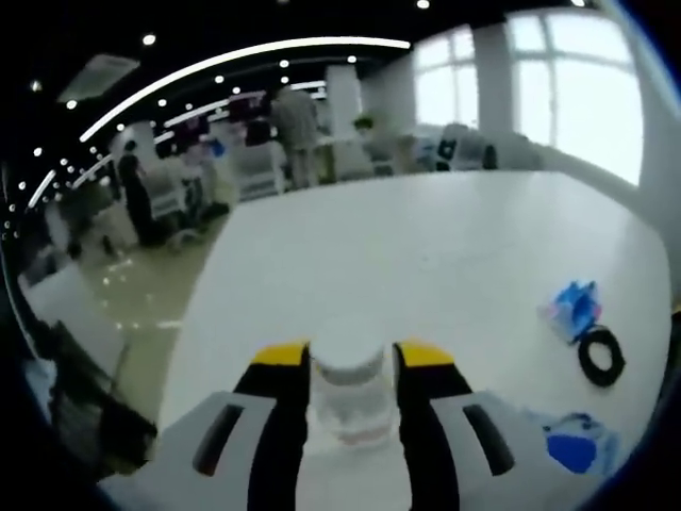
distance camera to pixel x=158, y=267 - 186.0 centimetres
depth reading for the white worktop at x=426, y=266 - 39.0 centimetres
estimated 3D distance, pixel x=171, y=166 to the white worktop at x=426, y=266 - 261.2 centimetres
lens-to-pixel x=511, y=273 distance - 34.4 centimetres
